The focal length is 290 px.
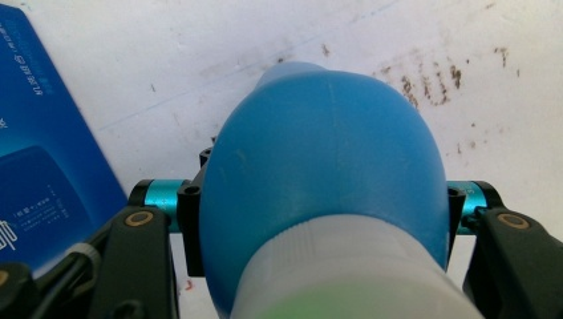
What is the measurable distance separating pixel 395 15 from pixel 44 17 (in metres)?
0.237

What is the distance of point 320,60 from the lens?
201mm

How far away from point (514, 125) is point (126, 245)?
25.9cm

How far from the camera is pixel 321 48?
199mm

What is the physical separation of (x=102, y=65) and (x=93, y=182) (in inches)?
3.27

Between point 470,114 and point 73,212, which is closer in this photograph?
point 73,212

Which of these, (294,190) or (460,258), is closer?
(294,190)

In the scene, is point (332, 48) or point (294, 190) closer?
point (294, 190)

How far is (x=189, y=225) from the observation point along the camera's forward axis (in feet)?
0.320

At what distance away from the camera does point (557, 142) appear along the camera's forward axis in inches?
8.49

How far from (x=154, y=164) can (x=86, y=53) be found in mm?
90

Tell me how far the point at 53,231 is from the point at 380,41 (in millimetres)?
232

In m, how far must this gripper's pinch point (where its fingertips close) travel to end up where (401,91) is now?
0.133

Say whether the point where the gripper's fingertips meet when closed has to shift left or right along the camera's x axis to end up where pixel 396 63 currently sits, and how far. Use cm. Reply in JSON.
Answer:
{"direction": "right", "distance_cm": 7.1}

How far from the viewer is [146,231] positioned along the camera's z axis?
2.99 inches

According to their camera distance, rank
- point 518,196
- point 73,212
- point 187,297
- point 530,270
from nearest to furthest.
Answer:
point 530,270
point 73,212
point 518,196
point 187,297

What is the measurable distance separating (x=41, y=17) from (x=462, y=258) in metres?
0.370

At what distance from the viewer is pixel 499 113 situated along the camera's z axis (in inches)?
8.27

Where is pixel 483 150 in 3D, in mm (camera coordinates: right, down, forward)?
(154, -7, 218)

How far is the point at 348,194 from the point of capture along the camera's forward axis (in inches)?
2.89

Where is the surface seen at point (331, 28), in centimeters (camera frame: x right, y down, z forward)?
(3.4, -8.9, 19.5)

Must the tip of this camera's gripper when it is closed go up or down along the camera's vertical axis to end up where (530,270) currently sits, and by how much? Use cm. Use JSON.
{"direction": "down", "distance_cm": 1.8}

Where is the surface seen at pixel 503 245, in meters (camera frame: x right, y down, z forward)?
(0.056, 0.022, 0.072)

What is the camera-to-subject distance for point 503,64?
20.0cm

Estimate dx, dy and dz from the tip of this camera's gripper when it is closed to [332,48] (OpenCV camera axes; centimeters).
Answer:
(2.6, -8.4, 8.5)

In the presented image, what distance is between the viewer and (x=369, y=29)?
195 millimetres

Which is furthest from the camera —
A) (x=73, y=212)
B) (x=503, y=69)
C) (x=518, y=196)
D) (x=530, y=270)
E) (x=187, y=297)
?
(x=187, y=297)
